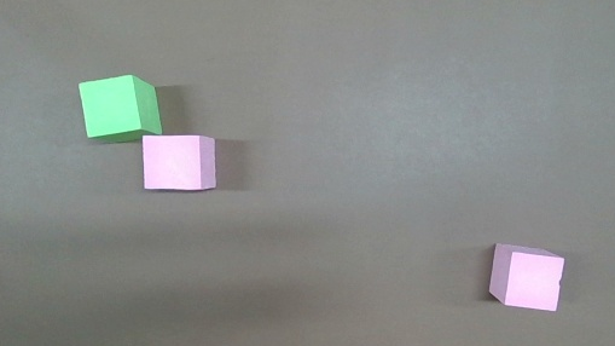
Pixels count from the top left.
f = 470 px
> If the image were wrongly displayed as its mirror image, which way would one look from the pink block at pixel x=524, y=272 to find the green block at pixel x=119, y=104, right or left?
Right
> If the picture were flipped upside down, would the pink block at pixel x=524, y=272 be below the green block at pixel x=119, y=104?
No
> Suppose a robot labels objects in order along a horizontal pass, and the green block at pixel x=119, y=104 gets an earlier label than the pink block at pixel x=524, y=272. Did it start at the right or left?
Left
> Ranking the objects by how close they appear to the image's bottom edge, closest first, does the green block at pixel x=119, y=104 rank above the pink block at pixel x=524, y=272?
No
